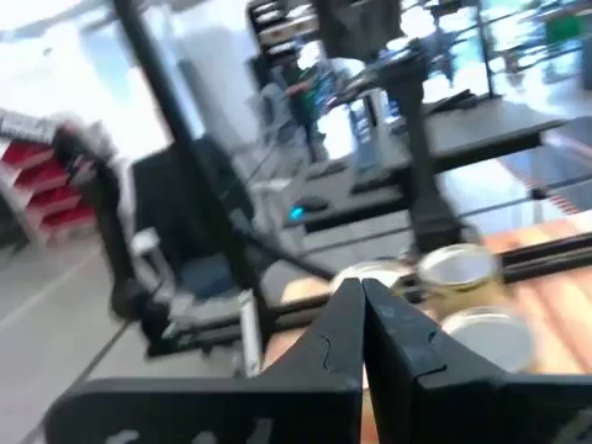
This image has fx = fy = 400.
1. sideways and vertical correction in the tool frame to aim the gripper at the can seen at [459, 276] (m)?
Shift 0.110 m right and 0.117 m down.
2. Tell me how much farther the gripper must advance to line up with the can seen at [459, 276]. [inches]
Something like 9.0 in.
